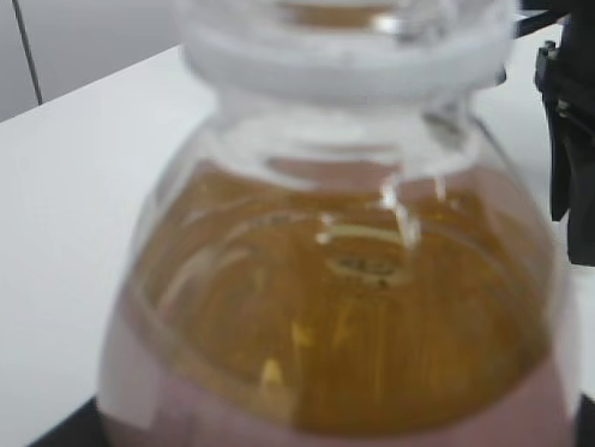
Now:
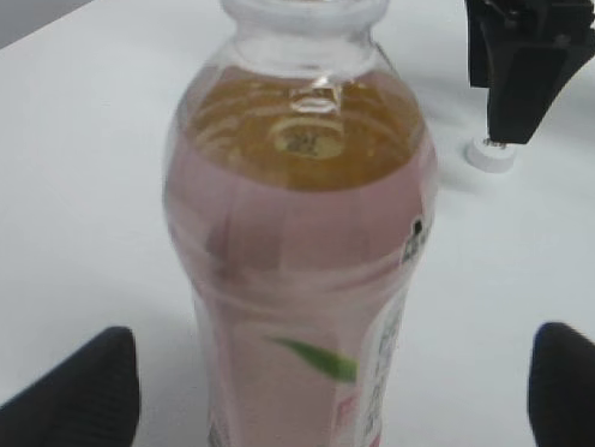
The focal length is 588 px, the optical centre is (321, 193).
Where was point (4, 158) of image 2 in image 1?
[34, 227]
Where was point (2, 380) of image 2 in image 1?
out of view
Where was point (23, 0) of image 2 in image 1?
[82, 59]
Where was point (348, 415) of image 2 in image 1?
out of view
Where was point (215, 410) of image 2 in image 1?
out of view
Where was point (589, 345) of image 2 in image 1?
on the gripper
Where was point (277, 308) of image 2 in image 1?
out of view
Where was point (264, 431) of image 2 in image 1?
out of view
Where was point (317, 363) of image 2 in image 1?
out of view
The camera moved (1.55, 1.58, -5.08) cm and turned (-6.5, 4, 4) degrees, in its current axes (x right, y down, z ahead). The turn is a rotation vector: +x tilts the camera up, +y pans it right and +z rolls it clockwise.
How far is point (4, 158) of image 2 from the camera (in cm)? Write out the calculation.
In image 1: (34, 227)
Lens distortion: small
Corrected for the turn = (34, 227) rotated by (6.5, -4, -4) degrees = (-17, 182)
Parallax in y = 182 − 158 = 24 px
Pixels from centre = 182 − 193 = -11 px
Depth = (focal length × move down − pixels from centre × move ahead) / parallax = (588 × 1.58 − (-11) × (-5.08)) / 24 = (929.04 − 55.88) / 24 = 873.16 / 24 = 36.4 cm
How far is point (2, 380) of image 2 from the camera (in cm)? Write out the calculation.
In image 1: out of view, so can't triangulate
Depth ≈ 26.1 cm
